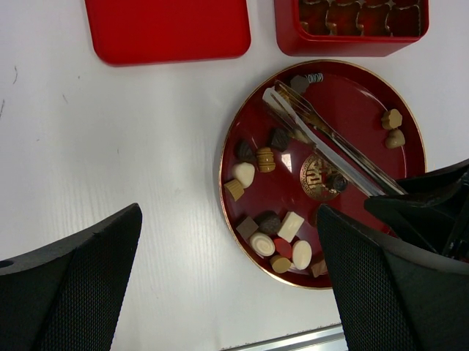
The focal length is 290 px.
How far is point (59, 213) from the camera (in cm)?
32.8
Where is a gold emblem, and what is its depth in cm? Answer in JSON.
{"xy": [316, 170], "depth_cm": 39.3}
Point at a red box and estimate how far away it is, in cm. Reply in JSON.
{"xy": [295, 42], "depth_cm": 34.4}
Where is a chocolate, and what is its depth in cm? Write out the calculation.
Location: (269, 222)
Edges: (264, 212), (274, 233)
Size in pixels = sqrt((274 - 264)^2 + (233 - 212)^2) = 23 px
Physical size ≈ 3.0 cm
Distance from the camera = focal length * physical size / size in pixels = 290 * 3.0 / 23 = 37.8 cm
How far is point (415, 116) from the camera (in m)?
0.430
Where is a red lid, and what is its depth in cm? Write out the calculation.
Location: (134, 32)
Edges: (91, 32), (249, 32)
Size in pixels = 249 - 91 = 158 px
Physical size ≈ 18.7 cm
Distance from the camera = focal length * physical size / size in pixels = 290 * 18.7 / 158 = 34.3 cm
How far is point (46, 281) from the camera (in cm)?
7.4
